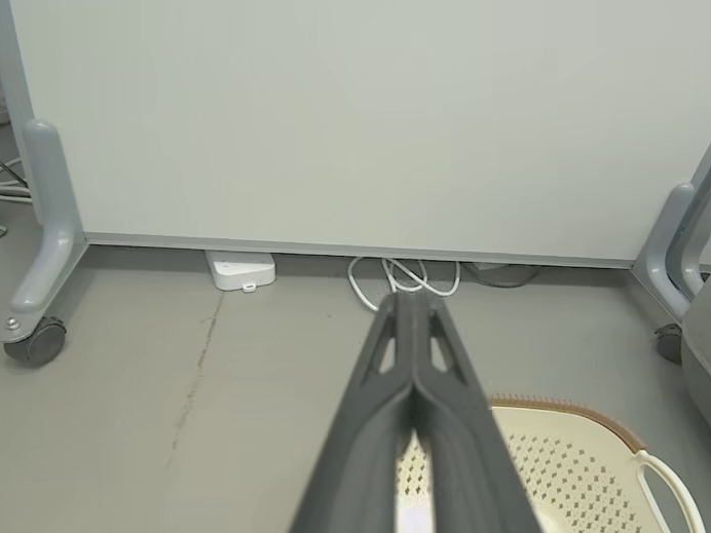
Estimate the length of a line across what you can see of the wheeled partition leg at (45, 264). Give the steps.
Actual size ≈ 28.5 cm
Opposite edges: (32, 366), (61, 142)
Apparent size = √((61 − 32)² + (366 − 142)²) = 226 px
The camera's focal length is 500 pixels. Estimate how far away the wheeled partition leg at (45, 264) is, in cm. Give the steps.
Depth = focal length × actual size / apparent size = 500 × 28.5 / 226 = 63.1 cm
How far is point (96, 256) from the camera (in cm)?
79.2
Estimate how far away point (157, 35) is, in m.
0.575
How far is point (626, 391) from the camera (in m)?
0.756
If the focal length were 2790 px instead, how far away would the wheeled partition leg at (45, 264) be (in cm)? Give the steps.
Depth = focal length × actual size / apparent size = 2790 × 28.5 / 226 = 351.8 cm
